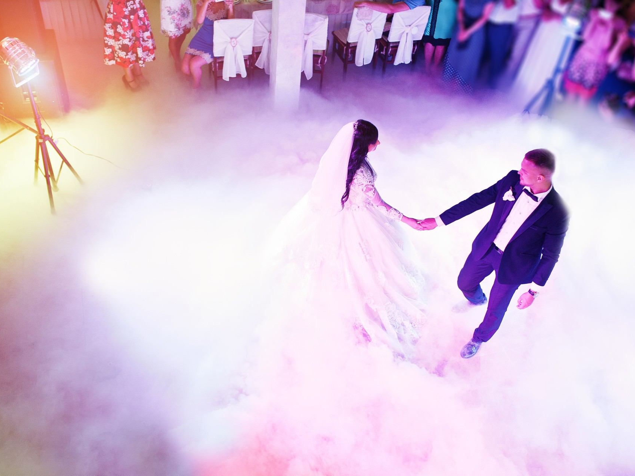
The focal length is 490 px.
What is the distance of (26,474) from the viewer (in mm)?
2765

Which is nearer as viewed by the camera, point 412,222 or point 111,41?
point 412,222

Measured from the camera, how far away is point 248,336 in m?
3.47

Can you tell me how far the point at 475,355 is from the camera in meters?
3.53

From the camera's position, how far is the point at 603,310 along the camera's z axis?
157 inches

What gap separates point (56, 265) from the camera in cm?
393

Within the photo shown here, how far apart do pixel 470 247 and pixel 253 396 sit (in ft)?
7.90

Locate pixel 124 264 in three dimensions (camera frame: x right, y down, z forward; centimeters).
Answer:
(-158, 21, 401)

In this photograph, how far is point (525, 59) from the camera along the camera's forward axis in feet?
5.08

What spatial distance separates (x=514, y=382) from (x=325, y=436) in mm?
1393

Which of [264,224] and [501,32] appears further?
[264,224]

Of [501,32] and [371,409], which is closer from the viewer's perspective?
[501,32]

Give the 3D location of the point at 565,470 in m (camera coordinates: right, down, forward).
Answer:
(1.51, 1.41, 2.97)

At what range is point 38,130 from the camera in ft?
13.2

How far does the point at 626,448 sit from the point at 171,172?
443 centimetres

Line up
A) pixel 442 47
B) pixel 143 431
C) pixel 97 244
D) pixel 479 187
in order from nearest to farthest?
pixel 143 431 < pixel 97 244 < pixel 479 187 < pixel 442 47

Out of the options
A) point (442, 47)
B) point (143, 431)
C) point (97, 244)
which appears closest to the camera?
point (143, 431)

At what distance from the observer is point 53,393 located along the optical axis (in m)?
3.12

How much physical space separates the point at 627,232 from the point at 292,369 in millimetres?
3531

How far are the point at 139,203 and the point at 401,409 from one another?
9.90 feet

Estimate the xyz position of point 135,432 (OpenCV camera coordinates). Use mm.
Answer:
(-1101, 1176, 2971)

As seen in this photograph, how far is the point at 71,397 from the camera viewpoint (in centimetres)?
311

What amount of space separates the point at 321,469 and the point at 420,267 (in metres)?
1.72
